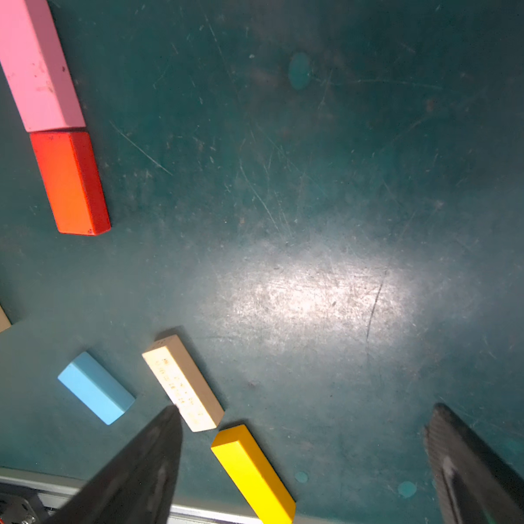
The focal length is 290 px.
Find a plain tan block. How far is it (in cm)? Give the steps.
Position in the image: (170, 363)
Opposite edges: (156, 341), (213, 428)
Span in the image = sqrt((213 - 156)**2 + (428 - 341)**2) = 104 px
Actual span ~ 7.9 cm
Depth = focal length * actual span / span in the image = 290 * 7.9 / 104 = 22.0 cm
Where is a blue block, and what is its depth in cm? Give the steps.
Position in the image: (83, 377)
Opposite edges: (70, 363), (122, 414)
Span in the image = sqrt((122 - 70)**2 + (414 - 363)**2) = 73 px
Actual span ~ 5.8 cm
Depth = focal length * actual span / span in the image = 290 * 5.8 / 73 = 23.0 cm
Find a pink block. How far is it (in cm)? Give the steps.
Position in the image: (19, 20)
Opposite edges: (4, 72), (63, 52)
Span in the image = sqrt((63 - 4)**2 + (72 - 52)**2) = 62 px
Actual span ~ 3.3 cm
Depth = focal length * actual span / span in the image = 290 * 3.3 / 62 = 15.4 cm
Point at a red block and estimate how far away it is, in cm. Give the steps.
Position in the image: (63, 149)
Opposite edges: (45, 188), (98, 175)
Span in the image = sqrt((98 - 45)**2 + (188 - 175)**2) = 55 px
Actual span ~ 3.4 cm
Depth = focal length * actual span / span in the image = 290 * 3.4 / 55 = 17.9 cm
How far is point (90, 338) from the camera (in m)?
0.246
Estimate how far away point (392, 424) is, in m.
0.216
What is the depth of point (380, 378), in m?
0.204
